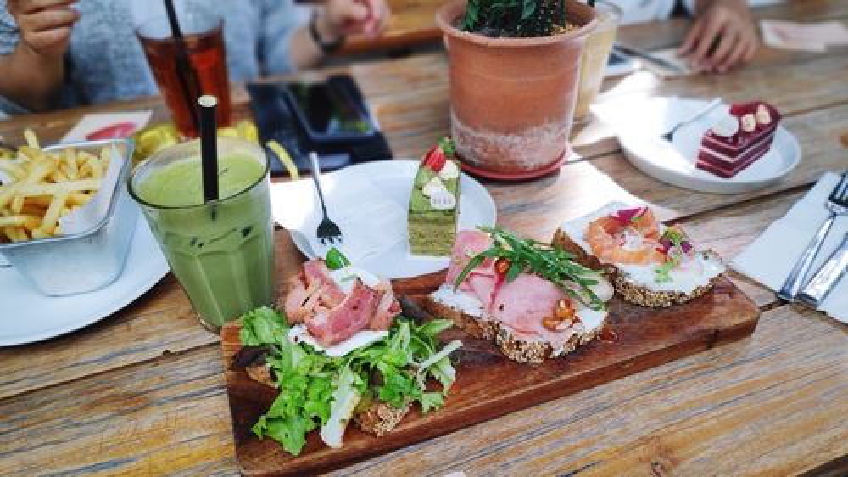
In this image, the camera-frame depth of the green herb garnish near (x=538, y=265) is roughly 47 cm.
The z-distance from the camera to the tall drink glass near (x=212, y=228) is 45 cm.
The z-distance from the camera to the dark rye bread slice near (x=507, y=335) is 45 cm.
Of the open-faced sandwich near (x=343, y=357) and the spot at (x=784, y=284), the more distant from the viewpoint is the spot at (x=784, y=284).
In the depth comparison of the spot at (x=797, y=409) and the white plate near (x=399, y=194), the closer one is the spot at (x=797, y=409).
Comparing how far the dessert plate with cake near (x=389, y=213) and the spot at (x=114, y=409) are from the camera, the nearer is the spot at (x=114, y=409).
